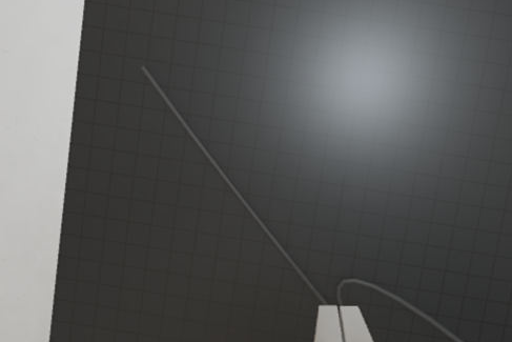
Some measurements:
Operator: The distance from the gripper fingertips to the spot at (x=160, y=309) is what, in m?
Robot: roughly 0.165 m
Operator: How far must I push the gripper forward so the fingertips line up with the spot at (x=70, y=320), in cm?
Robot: roughly 11.7 cm
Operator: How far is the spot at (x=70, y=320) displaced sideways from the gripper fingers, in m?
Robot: left by 0.161 m
